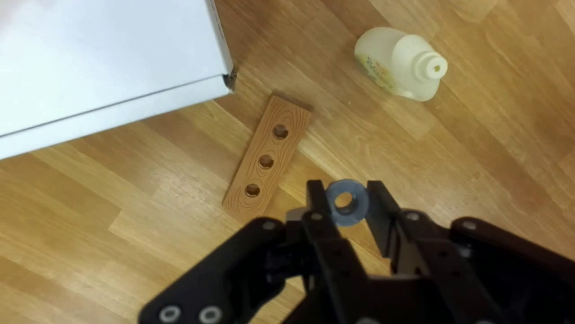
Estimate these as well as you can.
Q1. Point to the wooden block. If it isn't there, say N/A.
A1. [272, 146]

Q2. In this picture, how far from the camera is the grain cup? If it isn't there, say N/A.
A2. N/A

